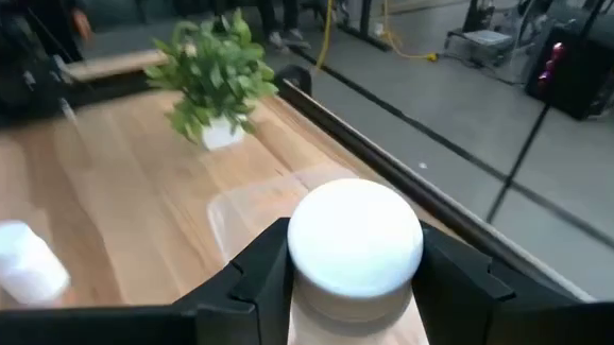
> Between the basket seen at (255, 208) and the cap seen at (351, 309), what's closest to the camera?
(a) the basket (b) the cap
(b) the cap
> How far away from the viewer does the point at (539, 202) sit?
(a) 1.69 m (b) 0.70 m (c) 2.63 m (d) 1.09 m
(a) 1.69 m
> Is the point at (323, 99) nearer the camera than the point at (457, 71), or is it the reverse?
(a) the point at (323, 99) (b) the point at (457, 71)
(a) the point at (323, 99)
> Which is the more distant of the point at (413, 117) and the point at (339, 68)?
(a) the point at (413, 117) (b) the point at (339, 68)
(b) the point at (339, 68)
